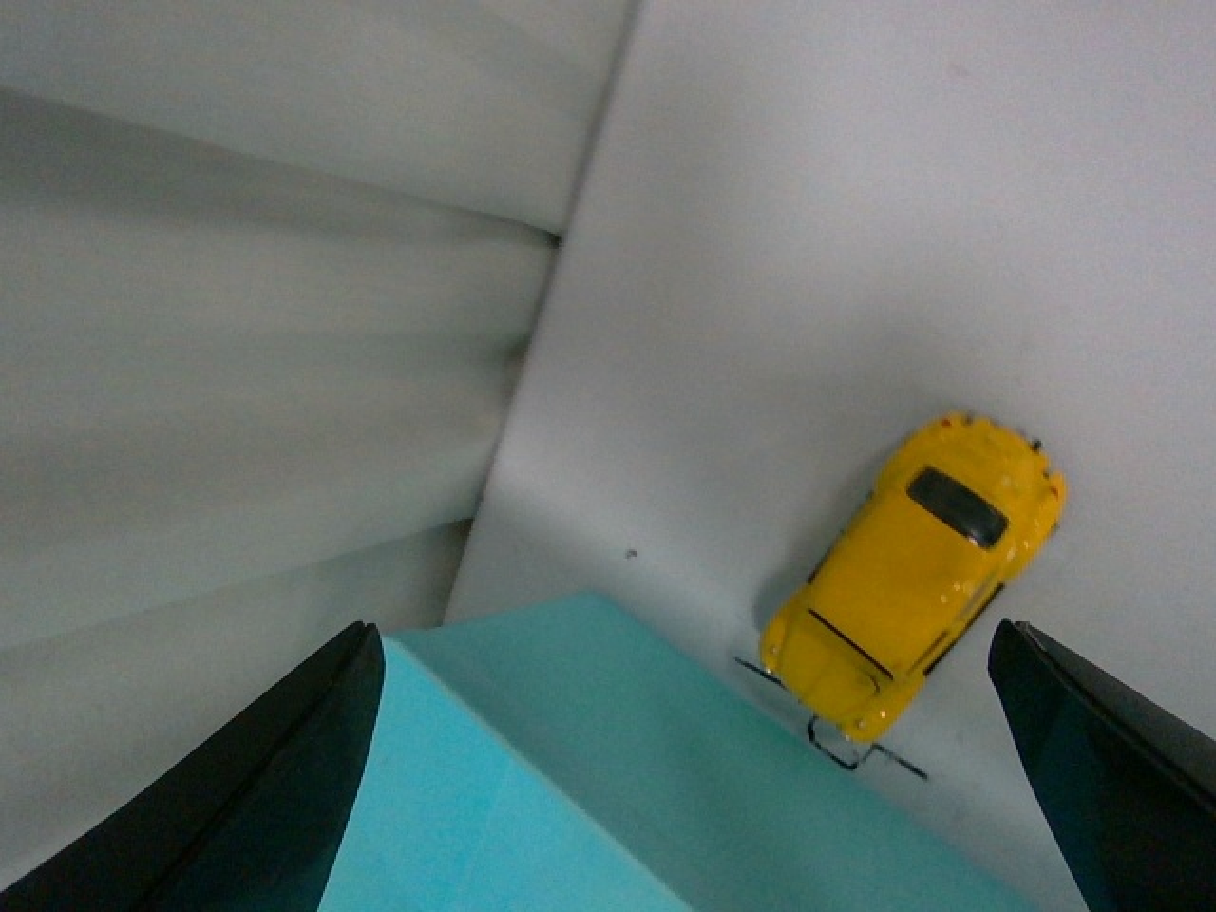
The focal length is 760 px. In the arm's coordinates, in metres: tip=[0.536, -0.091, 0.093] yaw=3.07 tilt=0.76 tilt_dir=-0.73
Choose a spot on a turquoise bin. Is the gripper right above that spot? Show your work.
Turquoise bin: at (608, 779)
Where the gripper would land: (915, 521)
Gap right in the picture: about -0.059 m
Gap up in the picture: about -0.069 m
Picture right, in the arm's axes = (cos(yaw), sin(yaw)) = (cos(3.07), sin(3.07)) = (-0.997, 0.072)
Picture up, in the arm's axes = (-sin(yaw), cos(yaw)) = (-0.072, -0.997)
Move = gap right * picture right + gap up * picture up = -0.059 * (-0.997, 0.072) + (-0.069) * (-0.072, -0.997) = (0.064, 0.065) m
Target = tip + move = (0.536, -0.091) + (0.064, 0.065) = (0.600, -0.026) m
Distance to move = sqrt(0.064^2 + 0.065^2) = 0.091 m
Lined up (within 0.02 m)? 0.091 >= 0.02, so no
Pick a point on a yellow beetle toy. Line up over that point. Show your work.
Yellow beetle toy: at (916, 567)
Where the gripper would land: (915, 521)
Gap right in the picture: about 0.002 m
Gap up in the picture: about -0.012 m
Picture right, in the arm's axes = (cos(yaw), sin(yaw)) = (cos(3.07), sin(3.07)) = (-0.997, 0.072)
Picture up, in the arm's axes = (-sin(yaw), cos(yaw)) = (-0.072, -0.997)
Move = gap right * picture right + gap up * picture up = 0.002 * (-0.997, 0.072) + (-0.012) * (-0.072, -0.997) = (-0.001, 0.012) m
Target = tip + move = (0.536, -0.091) + (-0.001, 0.012) = (0.535, -0.079) m
Distance to move = sqrt((-0.001)^2 + 0.012^2) = 0.012 m
Lined up before the move (within 0.02 m)? 0.012 < 0.02, so yes
